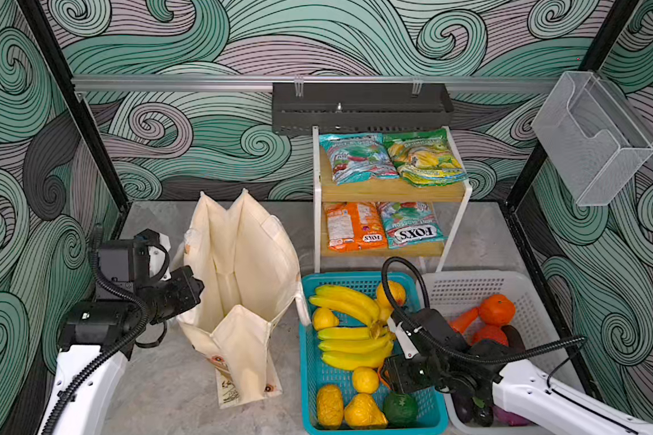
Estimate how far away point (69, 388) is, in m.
0.437
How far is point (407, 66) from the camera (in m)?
0.955
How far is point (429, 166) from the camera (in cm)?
79.2
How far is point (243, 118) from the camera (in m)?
1.064
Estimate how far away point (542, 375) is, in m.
0.534
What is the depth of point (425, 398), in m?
0.801
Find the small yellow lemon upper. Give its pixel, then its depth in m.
(323, 319), 0.933 m
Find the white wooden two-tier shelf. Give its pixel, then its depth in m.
(377, 190), 0.790 m
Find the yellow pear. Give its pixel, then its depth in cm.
(362, 413), 78.6 cm
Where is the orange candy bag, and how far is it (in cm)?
(351, 225), 93.3 cm
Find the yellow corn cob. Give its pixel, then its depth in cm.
(330, 405), 80.8 cm
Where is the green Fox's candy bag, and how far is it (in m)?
(406, 222), 0.930 m
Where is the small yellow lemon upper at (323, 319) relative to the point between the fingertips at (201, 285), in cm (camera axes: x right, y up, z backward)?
23.4, -9.9, -18.1
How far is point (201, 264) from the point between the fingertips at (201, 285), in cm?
4.3
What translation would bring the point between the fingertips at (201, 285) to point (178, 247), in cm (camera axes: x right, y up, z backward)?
-4.4, 6.9, -0.6
